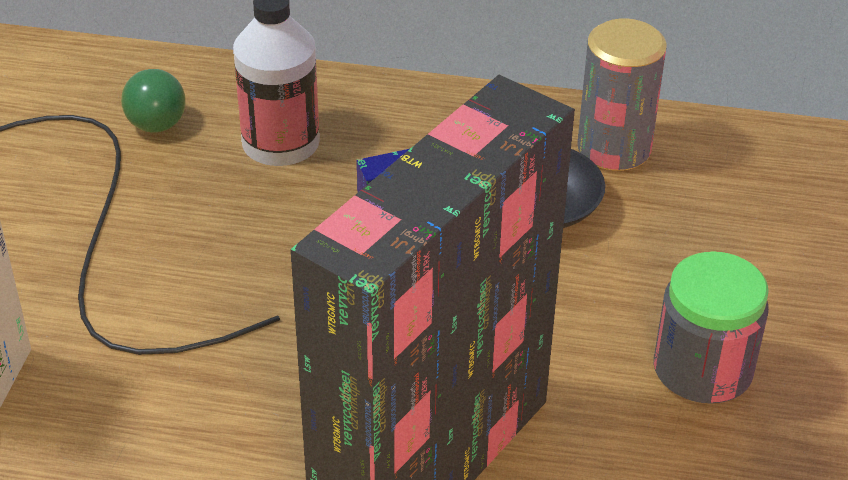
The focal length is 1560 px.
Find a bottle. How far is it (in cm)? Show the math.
Pixel: (276, 86)
Opposite edges: (236, 84), (316, 80)
Apparent span = sqrt((316 - 236)**2 + (84 - 80)**2) = 80 px
Physical span ~ 6.8 cm
Depth = focal length * physical span / apparent span = 1560 * 6.8 / 80 = 132.6 cm
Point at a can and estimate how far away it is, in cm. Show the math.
Pixel: (621, 93)
Opposite edges: (609, 169), (630, 19)
Apparent span = sqrt((630 - 609)**2 + (169 - 19)**2) = 151 px
Physical span ~ 13.2 cm
Depth = focal length * physical span / apparent span = 1560 * 13.2 / 151 = 136.4 cm
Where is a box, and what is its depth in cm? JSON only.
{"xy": [436, 297], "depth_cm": 93.2}
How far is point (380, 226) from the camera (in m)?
0.898
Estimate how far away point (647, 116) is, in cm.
133.2
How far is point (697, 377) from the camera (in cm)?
115.1
